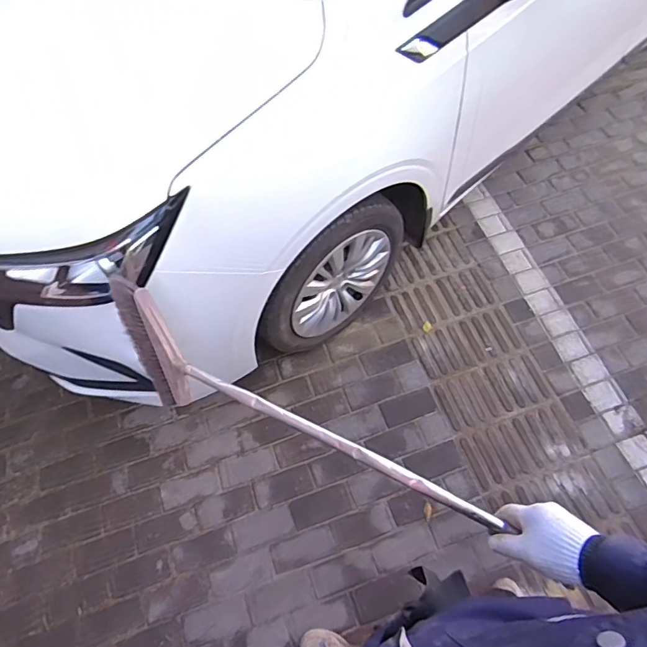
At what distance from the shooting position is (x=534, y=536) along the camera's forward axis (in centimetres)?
61.0

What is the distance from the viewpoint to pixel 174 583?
1.427m

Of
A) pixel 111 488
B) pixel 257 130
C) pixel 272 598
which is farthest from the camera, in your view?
pixel 111 488

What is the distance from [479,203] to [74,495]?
6.149 ft

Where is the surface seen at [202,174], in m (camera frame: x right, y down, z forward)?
(-0.256, -0.314, 1.000)

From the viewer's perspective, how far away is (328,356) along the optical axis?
173.3cm

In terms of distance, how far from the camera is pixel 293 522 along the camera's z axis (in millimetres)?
1497

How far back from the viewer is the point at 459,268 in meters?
1.859

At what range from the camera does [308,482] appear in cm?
154.2

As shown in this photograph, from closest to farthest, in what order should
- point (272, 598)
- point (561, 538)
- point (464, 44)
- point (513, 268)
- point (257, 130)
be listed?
point (561, 538)
point (257, 130)
point (464, 44)
point (272, 598)
point (513, 268)

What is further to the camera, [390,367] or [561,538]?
[390,367]

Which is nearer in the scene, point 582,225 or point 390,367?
point 390,367

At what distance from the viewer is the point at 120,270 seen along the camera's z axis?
97.2 cm

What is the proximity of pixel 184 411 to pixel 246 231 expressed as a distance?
0.829m

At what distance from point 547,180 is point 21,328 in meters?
2.030

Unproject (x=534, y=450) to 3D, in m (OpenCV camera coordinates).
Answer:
(0.688, 0.413, 1.541)

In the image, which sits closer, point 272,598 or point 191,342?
point 191,342

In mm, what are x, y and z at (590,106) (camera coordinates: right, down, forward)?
(1206, -981, 2142)

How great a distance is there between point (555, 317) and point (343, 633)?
125.7 centimetres

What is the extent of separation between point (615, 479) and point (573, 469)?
0.416ft

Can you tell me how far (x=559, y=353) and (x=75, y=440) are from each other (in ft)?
5.616

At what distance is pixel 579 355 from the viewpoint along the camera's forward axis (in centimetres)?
165.1

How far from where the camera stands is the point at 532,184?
2029 millimetres
